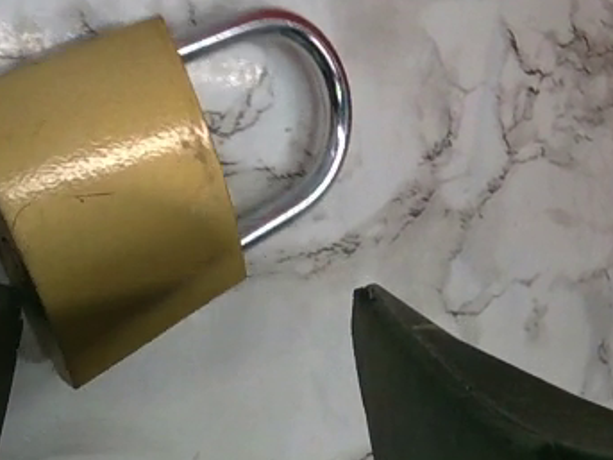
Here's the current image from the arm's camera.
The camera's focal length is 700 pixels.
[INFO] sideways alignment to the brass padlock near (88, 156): 0.7 inches to the left
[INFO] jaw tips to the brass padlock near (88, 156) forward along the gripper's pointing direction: 0.6 inches
